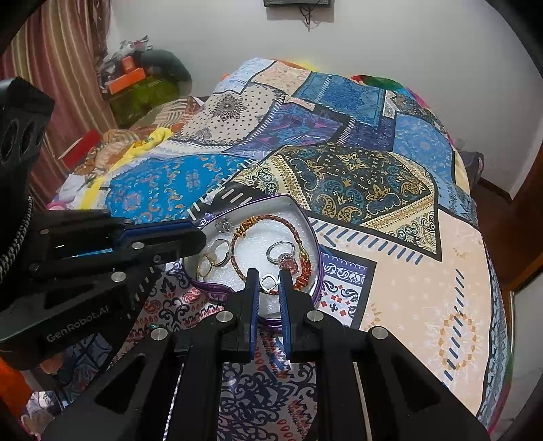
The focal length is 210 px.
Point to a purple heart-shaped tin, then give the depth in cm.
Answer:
(314, 237), 14.1 cm

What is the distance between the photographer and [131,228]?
0.358ft

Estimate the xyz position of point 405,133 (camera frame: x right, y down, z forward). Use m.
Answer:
(0.386, -0.247, 0.438)

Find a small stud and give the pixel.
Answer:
(224,224)

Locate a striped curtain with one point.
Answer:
[51, 78]

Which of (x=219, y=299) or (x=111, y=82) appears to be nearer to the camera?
(x=219, y=299)

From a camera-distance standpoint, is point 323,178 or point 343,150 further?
point 343,150

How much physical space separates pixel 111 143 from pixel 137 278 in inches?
39.27

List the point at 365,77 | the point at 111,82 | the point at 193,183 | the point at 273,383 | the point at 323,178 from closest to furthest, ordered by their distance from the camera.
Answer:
the point at 273,383, the point at 323,178, the point at 193,183, the point at 365,77, the point at 111,82

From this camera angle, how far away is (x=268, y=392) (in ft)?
0.33

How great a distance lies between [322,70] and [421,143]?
100.5cm

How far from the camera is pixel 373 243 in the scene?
17.3 centimetres

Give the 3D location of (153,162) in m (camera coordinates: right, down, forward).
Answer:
(-0.210, -0.117, 0.346)

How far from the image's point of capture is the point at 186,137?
47.7cm

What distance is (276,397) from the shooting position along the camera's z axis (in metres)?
0.10

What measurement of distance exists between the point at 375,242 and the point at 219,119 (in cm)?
46.4

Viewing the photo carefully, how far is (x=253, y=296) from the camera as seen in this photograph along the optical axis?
9.5 centimetres

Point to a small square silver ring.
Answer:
(269,282)

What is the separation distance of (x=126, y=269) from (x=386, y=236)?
20.4 cm

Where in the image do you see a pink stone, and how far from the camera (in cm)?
[283, 256], 14.7 cm

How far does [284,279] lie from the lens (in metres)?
0.11

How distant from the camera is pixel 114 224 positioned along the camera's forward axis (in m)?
0.11
